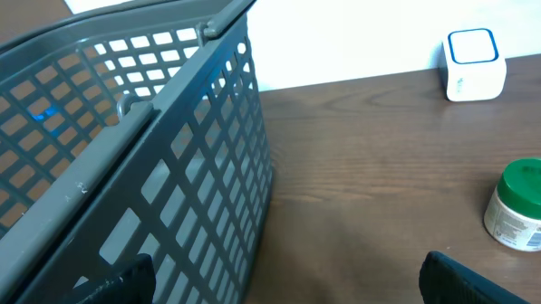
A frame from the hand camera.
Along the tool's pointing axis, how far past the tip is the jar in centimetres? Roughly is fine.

16 cm

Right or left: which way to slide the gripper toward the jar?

right

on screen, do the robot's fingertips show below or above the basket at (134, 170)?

below

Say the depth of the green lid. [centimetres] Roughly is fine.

29 cm

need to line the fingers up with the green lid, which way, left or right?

right

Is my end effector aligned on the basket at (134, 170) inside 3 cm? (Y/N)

N

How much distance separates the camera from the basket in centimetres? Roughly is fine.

14 cm

